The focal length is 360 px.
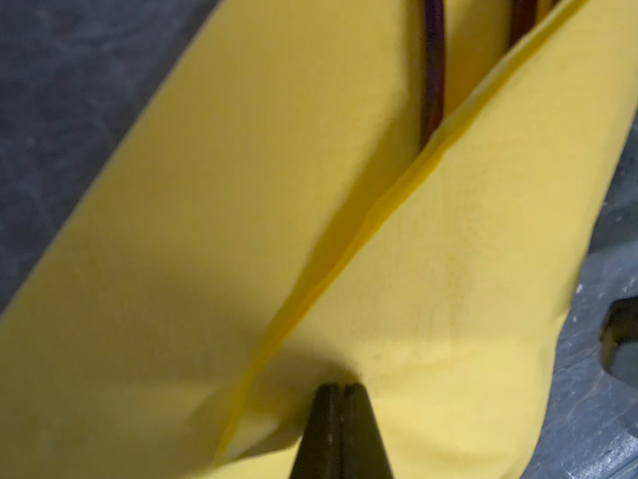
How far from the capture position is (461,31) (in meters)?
0.060

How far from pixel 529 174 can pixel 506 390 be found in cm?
6.8

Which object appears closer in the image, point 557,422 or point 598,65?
point 598,65

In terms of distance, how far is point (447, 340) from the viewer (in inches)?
3.63

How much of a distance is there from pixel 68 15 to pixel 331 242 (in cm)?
5.3

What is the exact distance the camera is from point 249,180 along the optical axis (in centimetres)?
6.4

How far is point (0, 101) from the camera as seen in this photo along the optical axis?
0.050 m

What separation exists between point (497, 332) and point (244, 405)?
6.5 cm

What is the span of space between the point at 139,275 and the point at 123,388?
0.078 feet

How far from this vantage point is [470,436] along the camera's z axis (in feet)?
0.385

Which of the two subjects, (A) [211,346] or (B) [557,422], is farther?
(B) [557,422]

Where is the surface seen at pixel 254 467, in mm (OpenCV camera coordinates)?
(-16, 53, 99)

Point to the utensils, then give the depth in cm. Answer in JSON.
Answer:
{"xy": [431, 27], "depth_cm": 5.8}

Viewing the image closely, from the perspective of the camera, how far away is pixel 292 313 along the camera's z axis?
8.0 cm

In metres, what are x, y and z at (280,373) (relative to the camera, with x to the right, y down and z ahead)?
(-0.008, 0.027, 0.085)

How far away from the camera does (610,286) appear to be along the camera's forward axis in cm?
13.1

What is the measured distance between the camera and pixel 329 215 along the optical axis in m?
0.072

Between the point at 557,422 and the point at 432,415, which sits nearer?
the point at 432,415
